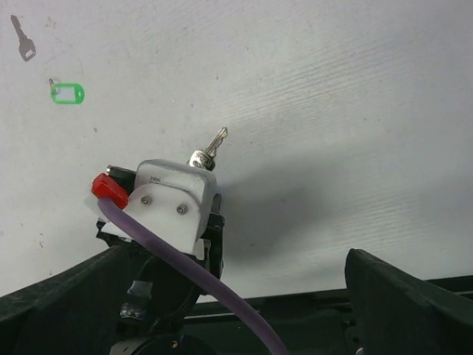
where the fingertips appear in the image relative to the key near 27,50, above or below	below
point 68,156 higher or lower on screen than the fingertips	higher
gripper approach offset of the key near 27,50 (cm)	34
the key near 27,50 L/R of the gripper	left
